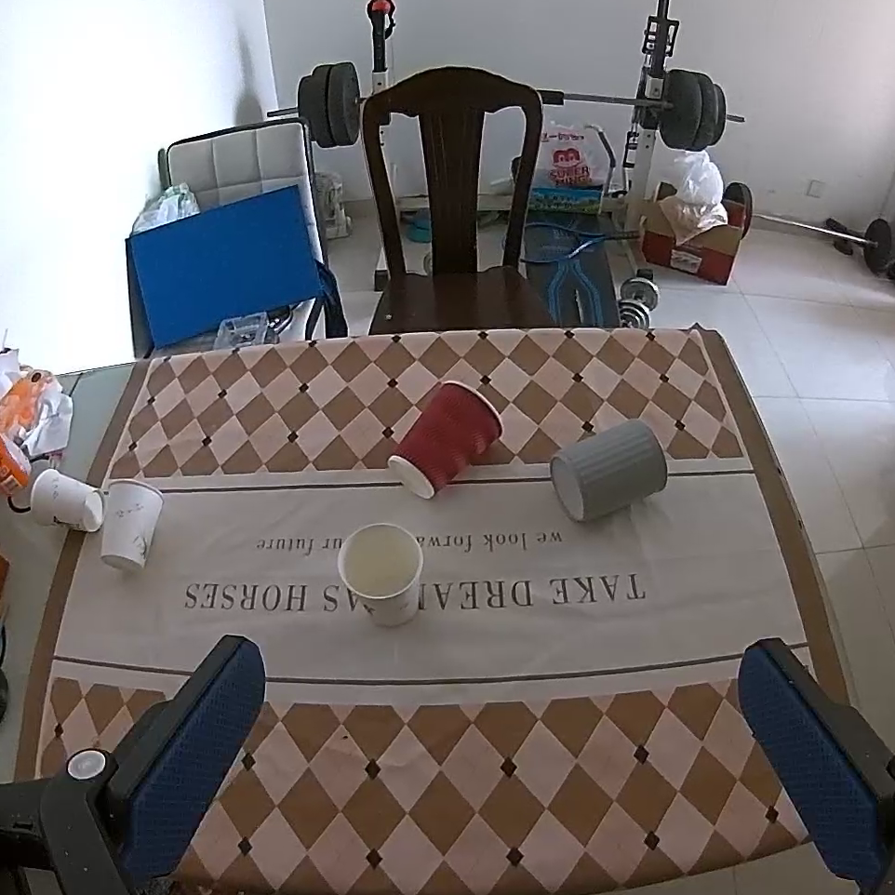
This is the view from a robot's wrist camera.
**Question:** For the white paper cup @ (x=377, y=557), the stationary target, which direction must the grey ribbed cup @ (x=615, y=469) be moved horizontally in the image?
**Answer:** Left.

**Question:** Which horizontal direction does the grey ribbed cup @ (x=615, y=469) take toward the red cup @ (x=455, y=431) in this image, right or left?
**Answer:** Left.

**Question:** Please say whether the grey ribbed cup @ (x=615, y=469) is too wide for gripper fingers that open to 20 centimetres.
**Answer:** No.

